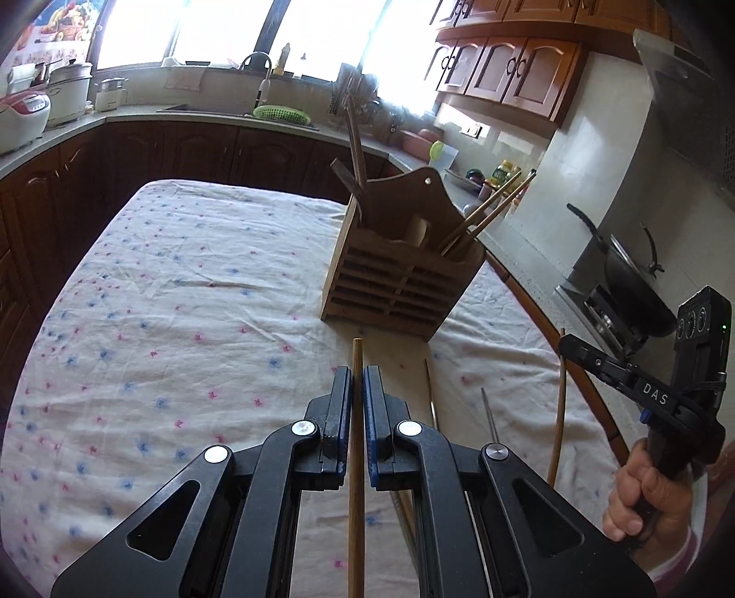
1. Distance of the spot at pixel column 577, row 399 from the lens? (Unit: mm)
359
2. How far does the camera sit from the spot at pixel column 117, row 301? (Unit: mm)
222
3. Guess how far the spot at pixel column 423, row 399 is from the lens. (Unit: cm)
27.4
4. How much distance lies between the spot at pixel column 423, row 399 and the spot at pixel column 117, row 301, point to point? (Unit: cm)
34.0
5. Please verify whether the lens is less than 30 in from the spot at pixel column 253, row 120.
No
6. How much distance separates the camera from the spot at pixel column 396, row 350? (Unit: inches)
12.5
